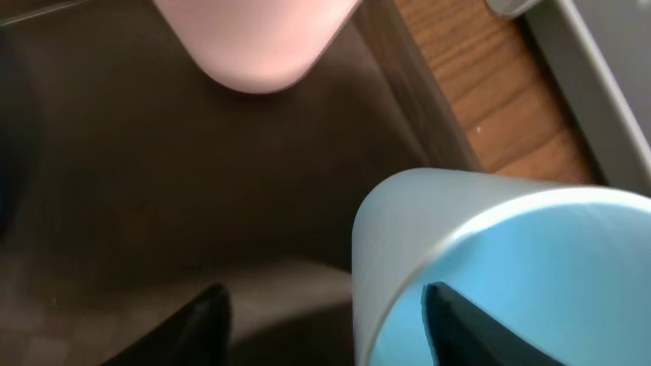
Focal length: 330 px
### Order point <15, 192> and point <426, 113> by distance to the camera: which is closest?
point <15, 192>

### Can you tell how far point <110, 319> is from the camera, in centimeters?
12.3

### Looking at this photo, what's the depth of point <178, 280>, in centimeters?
13.1

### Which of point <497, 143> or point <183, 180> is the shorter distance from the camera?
point <183, 180>

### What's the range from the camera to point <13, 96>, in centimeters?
12.6

